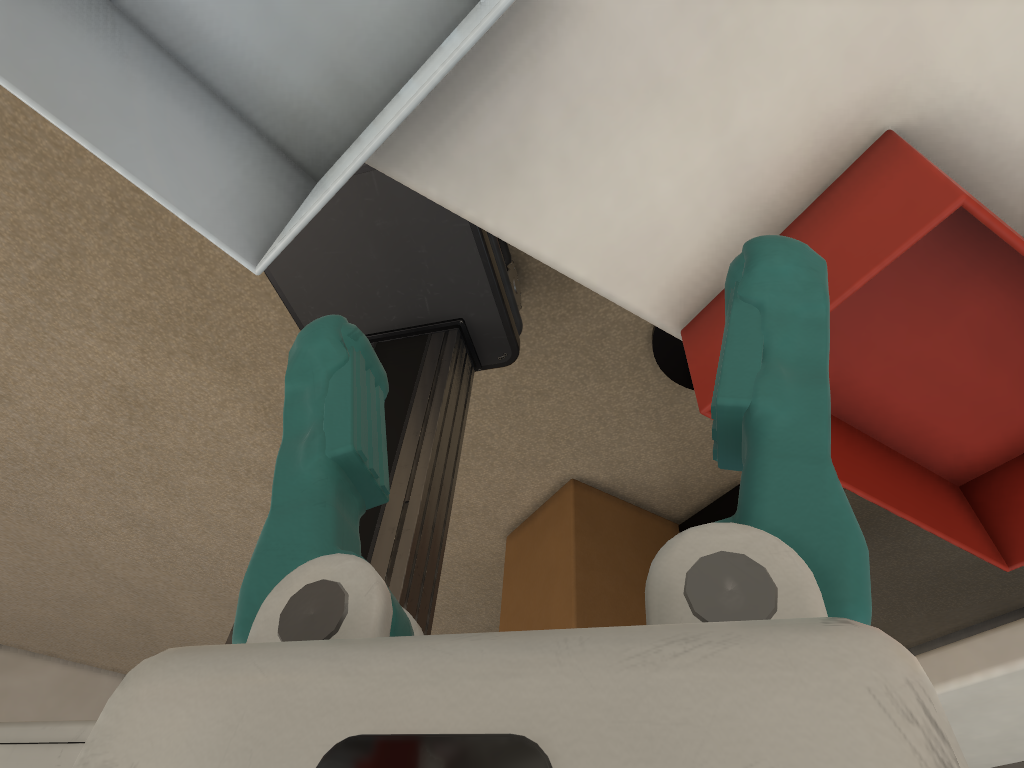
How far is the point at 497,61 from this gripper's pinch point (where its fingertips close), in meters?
0.267

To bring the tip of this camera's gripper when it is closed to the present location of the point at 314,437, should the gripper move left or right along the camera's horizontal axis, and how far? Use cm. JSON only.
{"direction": "left", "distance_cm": 4.0}

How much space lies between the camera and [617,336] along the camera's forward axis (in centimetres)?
138.0

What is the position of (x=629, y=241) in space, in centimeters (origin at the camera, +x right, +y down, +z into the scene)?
(8.1, -9.8, 39.9)

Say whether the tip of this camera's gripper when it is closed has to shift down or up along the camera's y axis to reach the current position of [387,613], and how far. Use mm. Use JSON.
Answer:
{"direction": "down", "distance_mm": 42}

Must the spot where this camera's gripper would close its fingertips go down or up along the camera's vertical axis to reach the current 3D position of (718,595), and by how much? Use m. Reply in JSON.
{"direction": "down", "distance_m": 0.036}

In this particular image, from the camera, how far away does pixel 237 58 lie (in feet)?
1.093

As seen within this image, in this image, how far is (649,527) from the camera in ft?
5.859

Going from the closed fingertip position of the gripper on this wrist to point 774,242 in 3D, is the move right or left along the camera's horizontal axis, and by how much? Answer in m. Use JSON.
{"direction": "right", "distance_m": 0.039}

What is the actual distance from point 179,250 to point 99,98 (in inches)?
45.75

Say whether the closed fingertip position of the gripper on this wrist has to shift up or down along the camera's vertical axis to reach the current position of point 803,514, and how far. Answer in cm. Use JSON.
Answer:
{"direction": "down", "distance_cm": 2.9}

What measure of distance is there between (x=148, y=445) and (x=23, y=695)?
2.202m

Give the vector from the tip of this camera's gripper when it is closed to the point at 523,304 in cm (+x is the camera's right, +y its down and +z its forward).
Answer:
(2.0, -17.0, 121.3)

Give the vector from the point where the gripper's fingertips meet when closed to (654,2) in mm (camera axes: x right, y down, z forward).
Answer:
(69, -187, 183)

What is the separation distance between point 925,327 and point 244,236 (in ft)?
1.521

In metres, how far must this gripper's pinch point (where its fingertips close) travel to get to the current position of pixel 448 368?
0.866

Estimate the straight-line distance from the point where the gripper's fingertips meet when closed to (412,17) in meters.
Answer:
0.273

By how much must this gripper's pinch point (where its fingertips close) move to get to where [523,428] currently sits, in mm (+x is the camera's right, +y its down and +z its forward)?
(26, 138, 1496)

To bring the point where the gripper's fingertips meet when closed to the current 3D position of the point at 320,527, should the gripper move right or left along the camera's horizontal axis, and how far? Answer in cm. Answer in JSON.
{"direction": "left", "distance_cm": 3.5}

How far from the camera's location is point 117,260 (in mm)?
1324
